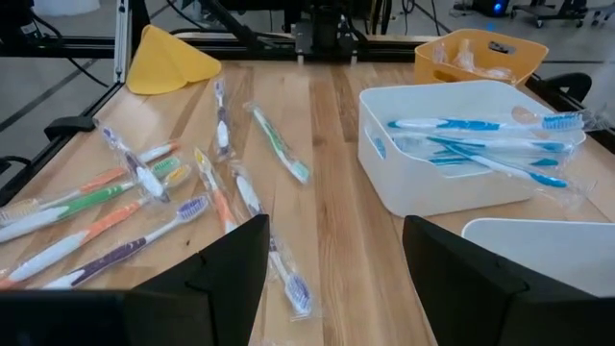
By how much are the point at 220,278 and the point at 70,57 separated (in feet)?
2.517

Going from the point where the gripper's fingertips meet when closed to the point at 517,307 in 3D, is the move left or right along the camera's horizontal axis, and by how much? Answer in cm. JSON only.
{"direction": "right", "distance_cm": 2.7}

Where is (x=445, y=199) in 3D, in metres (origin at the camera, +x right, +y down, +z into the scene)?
(0.134, 0.025, 0.304)

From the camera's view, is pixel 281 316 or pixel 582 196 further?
pixel 582 196

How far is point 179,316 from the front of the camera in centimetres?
4.8

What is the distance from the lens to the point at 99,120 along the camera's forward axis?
44.4cm

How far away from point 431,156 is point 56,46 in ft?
2.402

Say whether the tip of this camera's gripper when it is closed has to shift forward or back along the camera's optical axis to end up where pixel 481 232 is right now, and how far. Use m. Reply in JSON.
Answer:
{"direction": "forward", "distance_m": 0.103}

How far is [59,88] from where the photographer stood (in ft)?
7.879

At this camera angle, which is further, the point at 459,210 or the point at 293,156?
the point at 293,156

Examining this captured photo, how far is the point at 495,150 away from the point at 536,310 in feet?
0.966

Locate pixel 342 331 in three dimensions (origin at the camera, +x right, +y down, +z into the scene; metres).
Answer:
(0.026, 0.117, 0.233)

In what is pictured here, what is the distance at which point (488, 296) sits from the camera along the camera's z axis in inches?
2.50

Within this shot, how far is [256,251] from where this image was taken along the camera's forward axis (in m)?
0.087

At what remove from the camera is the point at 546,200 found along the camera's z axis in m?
0.347

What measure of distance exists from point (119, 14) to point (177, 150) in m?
0.344

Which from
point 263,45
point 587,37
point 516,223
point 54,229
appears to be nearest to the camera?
point 516,223

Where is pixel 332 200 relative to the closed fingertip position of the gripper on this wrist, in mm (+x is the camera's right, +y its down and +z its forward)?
(15, 10, 227)

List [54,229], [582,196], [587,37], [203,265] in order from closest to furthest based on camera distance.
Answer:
[203,265] < [54,229] < [582,196] < [587,37]

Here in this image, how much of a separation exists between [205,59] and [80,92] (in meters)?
2.428

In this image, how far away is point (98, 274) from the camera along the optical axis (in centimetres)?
26.1

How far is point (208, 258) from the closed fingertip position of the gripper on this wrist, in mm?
50

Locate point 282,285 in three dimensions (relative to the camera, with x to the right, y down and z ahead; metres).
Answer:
(-0.021, 0.093, 0.259)

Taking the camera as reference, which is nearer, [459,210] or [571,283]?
[571,283]

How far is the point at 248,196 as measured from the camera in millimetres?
328

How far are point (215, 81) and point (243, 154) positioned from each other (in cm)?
22.8

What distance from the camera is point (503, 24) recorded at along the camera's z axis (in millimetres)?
3806
